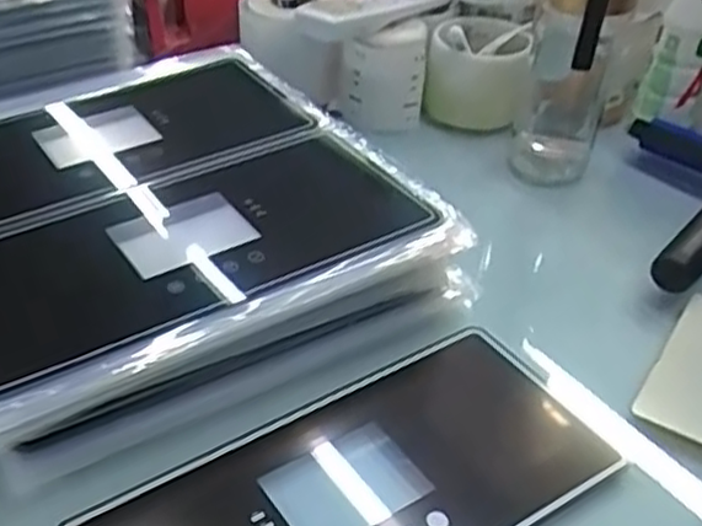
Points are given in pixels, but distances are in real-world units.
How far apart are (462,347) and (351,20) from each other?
0.693 meters

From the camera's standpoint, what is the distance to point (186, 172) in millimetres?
545

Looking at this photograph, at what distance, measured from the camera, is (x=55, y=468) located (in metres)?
0.407

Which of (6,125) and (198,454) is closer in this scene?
(198,454)

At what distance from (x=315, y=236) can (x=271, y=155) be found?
0.069m

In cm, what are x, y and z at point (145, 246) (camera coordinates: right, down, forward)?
(-12.4, -1.0, 48.1)

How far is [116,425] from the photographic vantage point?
428 millimetres

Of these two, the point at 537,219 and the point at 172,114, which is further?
the point at 537,219

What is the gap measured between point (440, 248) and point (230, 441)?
0.168 meters

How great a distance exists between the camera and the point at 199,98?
2.005 feet

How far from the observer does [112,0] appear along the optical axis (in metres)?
0.699

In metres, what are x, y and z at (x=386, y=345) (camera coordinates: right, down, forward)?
(0.021, 0.052, 0.511)

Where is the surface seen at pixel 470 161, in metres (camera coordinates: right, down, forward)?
(0.102, -0.087, 0.732)

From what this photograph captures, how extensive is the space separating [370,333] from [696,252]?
22.9cm

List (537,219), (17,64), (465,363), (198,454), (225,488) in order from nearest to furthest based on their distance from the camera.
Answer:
(198,454), (225,488), (17,64), (537,219), (465,363)

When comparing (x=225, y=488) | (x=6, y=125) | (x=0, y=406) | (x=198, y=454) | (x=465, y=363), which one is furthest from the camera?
(x=465, y=363)

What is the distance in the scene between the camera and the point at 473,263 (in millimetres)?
770

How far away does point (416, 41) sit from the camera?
70.2 cm

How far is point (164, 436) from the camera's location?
0.435 metres

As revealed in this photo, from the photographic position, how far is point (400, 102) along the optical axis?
2.337ft

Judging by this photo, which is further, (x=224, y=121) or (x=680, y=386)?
(x=224, y=121)

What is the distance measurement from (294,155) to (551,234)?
296mm

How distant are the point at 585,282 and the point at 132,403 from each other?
18.88 inches
